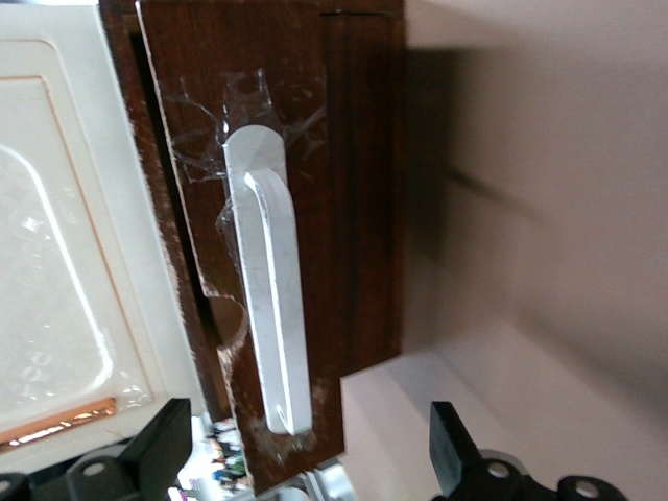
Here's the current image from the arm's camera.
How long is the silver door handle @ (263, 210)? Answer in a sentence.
The real-world length of the silver door handle @ (263, 210) comes to approximately 7.0 inches.

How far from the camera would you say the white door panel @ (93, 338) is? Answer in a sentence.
Relative to the camera, the white door panel @ (93, 338) sits at a depth of 12.5 inches.

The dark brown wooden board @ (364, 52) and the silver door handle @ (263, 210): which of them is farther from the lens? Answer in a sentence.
In terms of distance to the camera, between the dark brown wooden board @ (364, 52) and the silver door handle @ (263, 210) the larger belongs to the dark brown wooden board.

